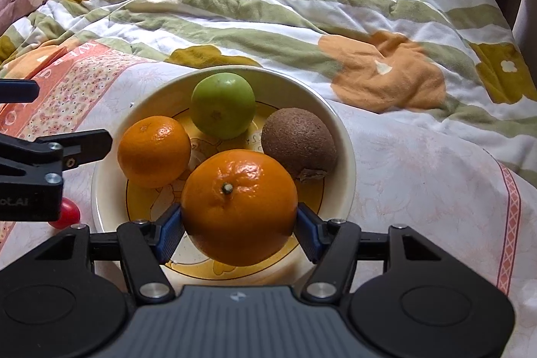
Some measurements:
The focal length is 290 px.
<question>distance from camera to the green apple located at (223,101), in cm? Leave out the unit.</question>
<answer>21.7</answer>
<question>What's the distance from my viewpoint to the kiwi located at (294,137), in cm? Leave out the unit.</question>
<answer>19.1</answer>
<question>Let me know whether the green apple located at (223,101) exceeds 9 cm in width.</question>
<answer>no</answer>
